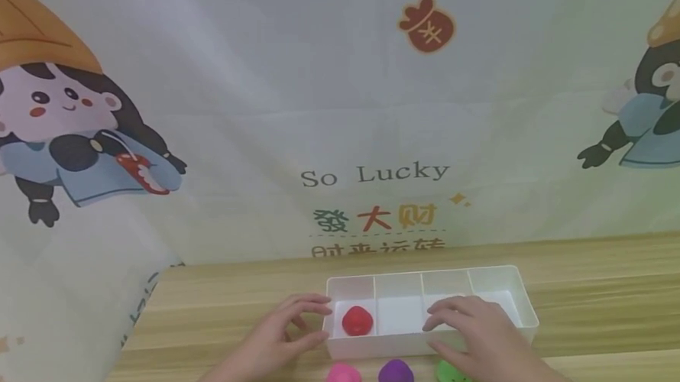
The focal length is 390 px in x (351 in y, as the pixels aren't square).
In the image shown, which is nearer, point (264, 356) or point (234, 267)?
point (264, 356)

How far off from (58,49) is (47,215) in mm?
253

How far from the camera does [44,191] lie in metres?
0.59

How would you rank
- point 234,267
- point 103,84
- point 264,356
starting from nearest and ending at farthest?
point 264,356 < point 103,84 < point 234,267

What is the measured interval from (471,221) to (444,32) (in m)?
0.34

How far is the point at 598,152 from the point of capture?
532mm

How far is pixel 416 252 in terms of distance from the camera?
2.383ft

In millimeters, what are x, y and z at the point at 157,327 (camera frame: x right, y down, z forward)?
(-310, 261, 683)

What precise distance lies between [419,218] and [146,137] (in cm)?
42.6

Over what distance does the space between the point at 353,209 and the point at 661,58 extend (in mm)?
445

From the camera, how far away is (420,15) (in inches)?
16.89

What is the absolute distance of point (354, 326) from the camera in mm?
560

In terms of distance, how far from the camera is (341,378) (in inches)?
19.56

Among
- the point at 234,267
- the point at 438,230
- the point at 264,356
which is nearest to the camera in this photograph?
the point at 264,356

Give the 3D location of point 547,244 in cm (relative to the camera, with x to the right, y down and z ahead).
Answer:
(36.9, 10.7, 66.9)

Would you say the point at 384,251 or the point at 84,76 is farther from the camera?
the point at 384,251

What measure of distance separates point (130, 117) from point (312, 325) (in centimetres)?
40.5

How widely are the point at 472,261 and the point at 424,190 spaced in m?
0.18

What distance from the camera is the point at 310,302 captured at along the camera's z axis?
545 millimetres

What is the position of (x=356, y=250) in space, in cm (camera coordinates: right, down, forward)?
(3.2, 12.3, 72.7)

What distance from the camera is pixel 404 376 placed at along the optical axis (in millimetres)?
486

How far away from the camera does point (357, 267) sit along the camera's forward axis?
0.70 metres

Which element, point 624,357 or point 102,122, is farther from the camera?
point 102,122
